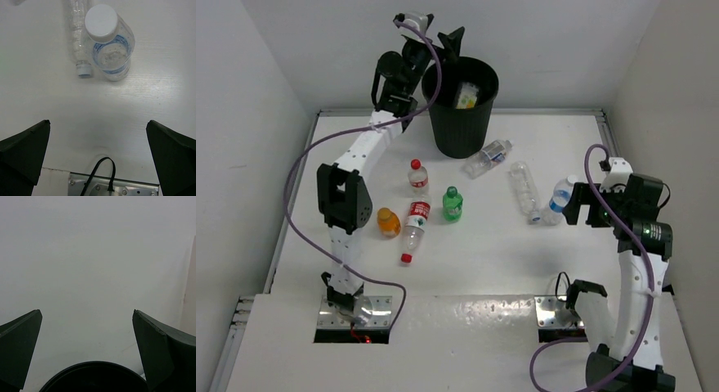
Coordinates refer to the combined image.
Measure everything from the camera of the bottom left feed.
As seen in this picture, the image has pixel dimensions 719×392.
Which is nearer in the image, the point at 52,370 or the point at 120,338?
the point at 52,370

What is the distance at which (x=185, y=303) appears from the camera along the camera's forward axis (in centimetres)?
73.3

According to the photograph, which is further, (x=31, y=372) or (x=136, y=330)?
(x=31, y=372)

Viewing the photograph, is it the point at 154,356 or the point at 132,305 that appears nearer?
the point at 154,356

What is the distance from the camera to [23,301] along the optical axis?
34.5cm

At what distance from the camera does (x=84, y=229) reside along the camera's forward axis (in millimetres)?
379

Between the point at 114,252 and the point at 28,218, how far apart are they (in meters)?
0.23

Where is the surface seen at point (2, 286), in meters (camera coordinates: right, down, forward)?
(-0.193, -0.014, 0.313)

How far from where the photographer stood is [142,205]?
45.5cm

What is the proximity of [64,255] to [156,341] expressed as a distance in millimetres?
319

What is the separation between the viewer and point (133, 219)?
1.484ft

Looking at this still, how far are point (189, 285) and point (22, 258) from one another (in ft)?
2.20

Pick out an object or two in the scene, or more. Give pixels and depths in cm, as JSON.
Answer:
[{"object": "bin", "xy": [93, 367], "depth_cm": 37.0}]

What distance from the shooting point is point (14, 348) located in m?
0.10

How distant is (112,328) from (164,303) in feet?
0.90

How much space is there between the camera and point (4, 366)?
0.290 ft

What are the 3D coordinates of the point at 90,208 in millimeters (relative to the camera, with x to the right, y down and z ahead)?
(-18, -200, 372)

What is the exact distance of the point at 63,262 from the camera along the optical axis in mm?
373
